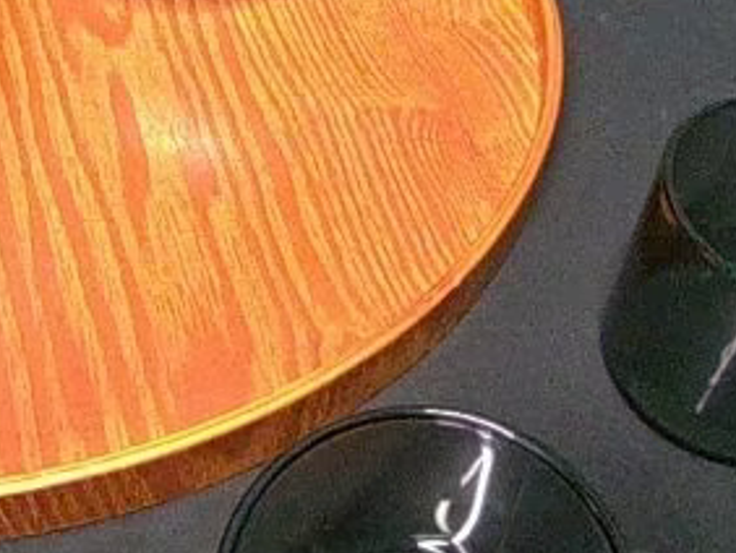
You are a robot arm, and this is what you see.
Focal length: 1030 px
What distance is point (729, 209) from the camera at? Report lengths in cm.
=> It's 25.8 centimeters away.
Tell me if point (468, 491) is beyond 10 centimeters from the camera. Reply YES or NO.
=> YES
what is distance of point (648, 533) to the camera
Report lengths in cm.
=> Close to 22.4 centimeters.
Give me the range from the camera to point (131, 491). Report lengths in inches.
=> I'd estimate 8.4 inches.
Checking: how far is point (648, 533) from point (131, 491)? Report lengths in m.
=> About 0.112 meters.
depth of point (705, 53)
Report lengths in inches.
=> Looks like 13.0 inches.
